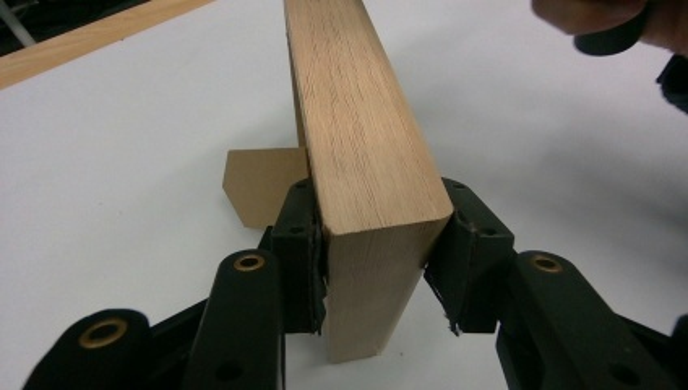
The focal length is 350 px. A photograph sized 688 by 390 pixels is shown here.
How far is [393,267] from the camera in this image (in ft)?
0.288

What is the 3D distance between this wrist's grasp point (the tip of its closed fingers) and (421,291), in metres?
0.089

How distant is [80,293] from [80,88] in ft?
0.614

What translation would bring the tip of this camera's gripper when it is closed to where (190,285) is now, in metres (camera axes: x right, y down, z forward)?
(-0.092, 0.041, 0.075)

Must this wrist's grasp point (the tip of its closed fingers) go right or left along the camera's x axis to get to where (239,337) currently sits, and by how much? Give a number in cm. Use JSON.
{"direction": "left", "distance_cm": 2.6}

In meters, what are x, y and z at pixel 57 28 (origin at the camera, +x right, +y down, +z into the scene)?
(-1.198, -0.698, 1.463)

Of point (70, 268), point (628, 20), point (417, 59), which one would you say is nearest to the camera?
point (628, 20)

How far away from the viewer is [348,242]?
0.075 m

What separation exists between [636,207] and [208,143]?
282mm

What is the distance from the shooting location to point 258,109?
269 mm

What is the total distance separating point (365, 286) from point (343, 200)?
3.0 cm

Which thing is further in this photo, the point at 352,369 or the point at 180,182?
the point at 180,182

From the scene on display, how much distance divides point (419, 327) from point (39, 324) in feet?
0.626

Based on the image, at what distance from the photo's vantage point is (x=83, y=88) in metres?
0.285

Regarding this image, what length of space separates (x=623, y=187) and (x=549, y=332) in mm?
226

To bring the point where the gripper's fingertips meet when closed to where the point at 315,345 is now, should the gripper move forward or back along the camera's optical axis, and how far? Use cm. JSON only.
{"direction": "forward", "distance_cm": 5.6}

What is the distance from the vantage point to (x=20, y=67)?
1.100 ft

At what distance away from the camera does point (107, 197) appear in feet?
0.727

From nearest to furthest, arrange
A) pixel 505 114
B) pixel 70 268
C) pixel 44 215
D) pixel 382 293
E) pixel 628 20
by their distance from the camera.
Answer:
pixel 382 293
pixel 628 20
pixel 70 268
pixel 44 215
pixel 505 114

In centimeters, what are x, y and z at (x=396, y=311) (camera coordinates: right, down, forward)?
(1.7, 3.8, 11.5)

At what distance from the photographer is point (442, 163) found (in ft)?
0.774

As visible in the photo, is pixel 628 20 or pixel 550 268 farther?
pixel 628 20

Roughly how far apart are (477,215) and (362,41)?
6.4cm

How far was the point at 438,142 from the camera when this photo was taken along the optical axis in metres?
0.248

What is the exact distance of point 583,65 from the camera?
0.299 metres

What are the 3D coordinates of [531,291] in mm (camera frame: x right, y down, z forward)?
(34, 17, 63)

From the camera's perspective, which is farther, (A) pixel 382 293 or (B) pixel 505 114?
(B) pixel 505 114
